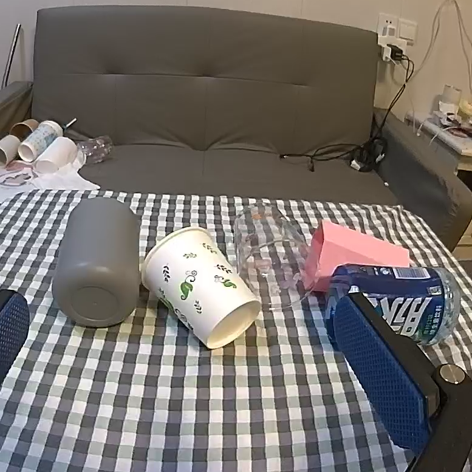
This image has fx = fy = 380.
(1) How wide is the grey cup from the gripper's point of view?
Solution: 6.5 centimeters
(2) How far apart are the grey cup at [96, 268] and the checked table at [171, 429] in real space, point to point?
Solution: 12.7 centimeters
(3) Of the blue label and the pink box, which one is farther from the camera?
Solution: the pink box
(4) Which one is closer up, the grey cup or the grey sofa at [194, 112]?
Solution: the grey cup
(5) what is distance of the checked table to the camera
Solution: 21.0 centimeters
